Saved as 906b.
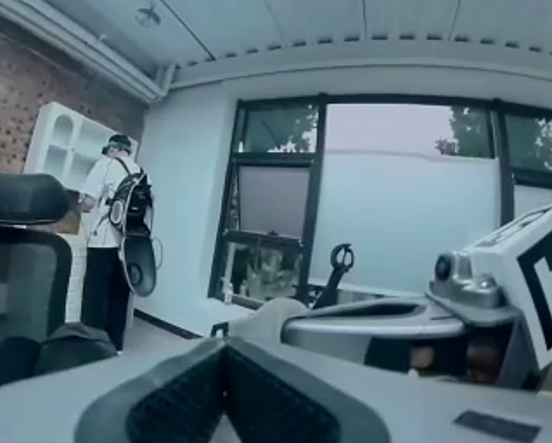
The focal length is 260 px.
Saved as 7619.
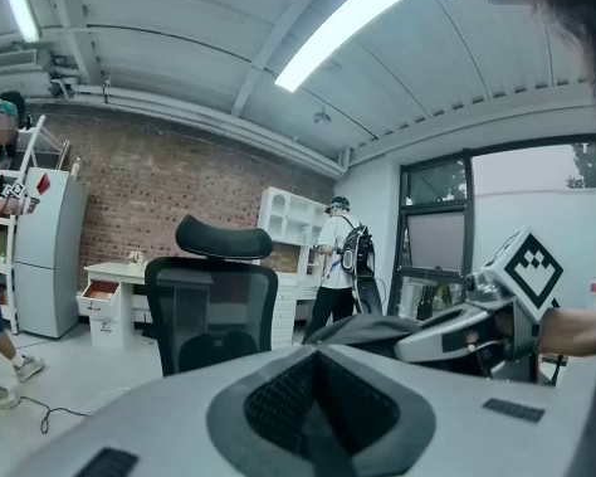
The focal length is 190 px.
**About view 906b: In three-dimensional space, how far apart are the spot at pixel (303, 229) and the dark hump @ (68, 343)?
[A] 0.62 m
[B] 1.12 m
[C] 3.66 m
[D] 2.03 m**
D

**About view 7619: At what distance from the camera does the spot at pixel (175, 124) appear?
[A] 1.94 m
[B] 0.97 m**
A

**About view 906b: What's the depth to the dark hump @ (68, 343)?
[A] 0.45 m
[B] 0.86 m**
A

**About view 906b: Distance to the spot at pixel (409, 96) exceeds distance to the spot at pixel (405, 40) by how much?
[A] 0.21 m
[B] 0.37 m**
B

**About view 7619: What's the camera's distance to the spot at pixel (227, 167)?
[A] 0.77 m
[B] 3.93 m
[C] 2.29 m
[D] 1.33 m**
C

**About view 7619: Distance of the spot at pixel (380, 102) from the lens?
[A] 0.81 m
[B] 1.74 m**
B

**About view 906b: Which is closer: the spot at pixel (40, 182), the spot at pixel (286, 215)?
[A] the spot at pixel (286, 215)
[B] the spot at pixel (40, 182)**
B

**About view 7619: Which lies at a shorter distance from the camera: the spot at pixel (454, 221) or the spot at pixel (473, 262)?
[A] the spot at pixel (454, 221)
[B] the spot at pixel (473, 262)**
B

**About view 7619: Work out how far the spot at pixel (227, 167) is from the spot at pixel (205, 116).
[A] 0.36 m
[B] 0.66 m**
B

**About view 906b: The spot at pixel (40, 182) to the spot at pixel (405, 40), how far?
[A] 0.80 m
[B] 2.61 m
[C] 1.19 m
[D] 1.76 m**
B

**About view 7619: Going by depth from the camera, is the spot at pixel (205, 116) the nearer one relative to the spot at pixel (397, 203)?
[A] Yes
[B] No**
A

